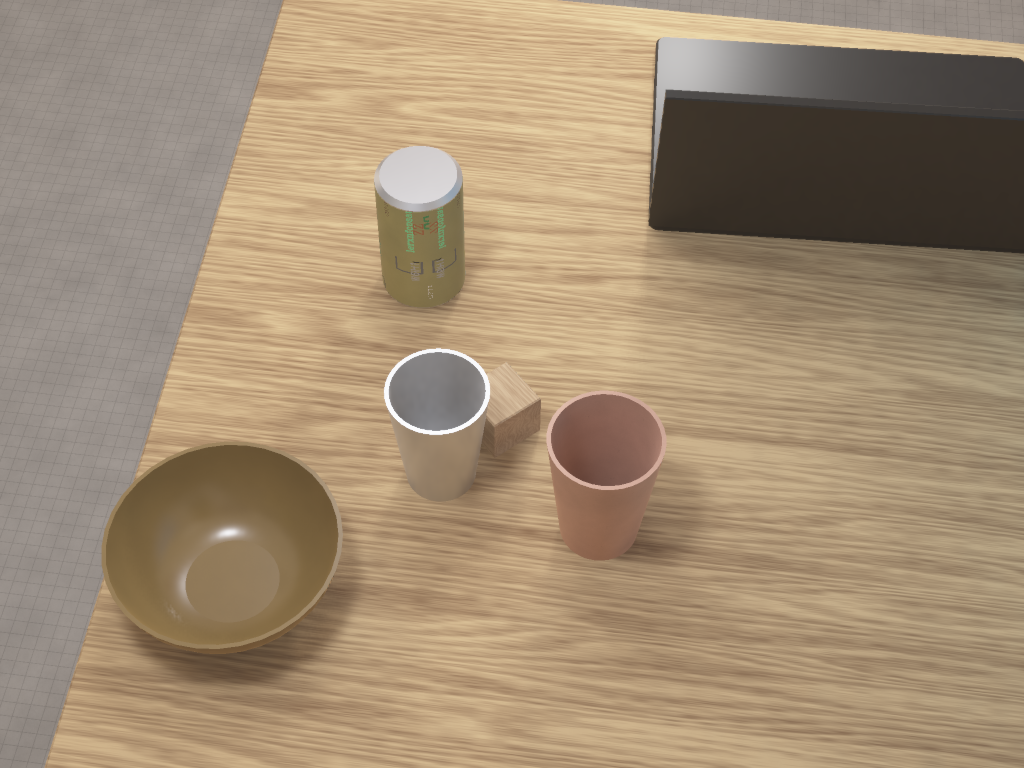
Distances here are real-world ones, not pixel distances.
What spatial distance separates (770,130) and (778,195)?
0.100m

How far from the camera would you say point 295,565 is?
1.209 meters

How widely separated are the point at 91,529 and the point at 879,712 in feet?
3.619

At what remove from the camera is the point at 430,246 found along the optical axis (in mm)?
1291

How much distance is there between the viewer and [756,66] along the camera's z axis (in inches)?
59.04

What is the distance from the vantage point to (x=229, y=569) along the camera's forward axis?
3.972ft

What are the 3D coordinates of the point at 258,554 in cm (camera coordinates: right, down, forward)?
(-18.0, 12.1, 121.8)

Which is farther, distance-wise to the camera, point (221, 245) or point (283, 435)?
point (221, 245)

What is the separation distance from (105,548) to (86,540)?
0.842 meters

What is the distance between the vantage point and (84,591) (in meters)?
1.930

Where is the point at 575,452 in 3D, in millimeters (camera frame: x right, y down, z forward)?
(45, 48, 1205)

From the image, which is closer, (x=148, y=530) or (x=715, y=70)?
(x=148, y=530)

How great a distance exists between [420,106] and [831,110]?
41.4cm

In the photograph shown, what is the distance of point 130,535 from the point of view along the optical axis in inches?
46.80

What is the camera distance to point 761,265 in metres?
1.383

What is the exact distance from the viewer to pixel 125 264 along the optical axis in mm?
2211

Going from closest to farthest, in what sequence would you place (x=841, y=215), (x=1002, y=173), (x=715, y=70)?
(x=1002, y=173), (x=841, y=215), (x=715, y=70)
